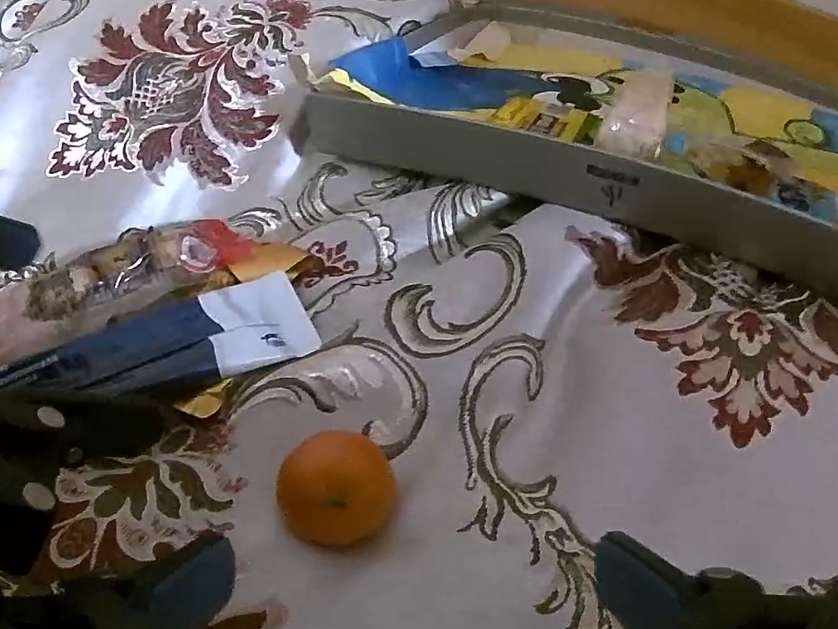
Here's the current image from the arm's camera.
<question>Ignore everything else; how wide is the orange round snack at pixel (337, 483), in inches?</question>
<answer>The orange round snack at pixel (337, 483) is approximately 1.5in in width.</answer>
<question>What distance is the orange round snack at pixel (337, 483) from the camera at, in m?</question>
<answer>Seen from the camera, the orange round snack at pixel (337, 483) lies at a depth of 0.182m.</answer>
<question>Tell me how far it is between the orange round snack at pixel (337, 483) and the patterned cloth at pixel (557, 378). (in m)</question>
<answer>The real-world distance between the orange round snack at pixel (337, 483) and the patterned cloth at pixel (557, 378) is approximately 0.090m.</answer>
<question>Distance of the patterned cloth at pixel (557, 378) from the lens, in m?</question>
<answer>Looking through the camera, the patterned cloth at pixel (557, 378) is about 0.221m away.</answer>
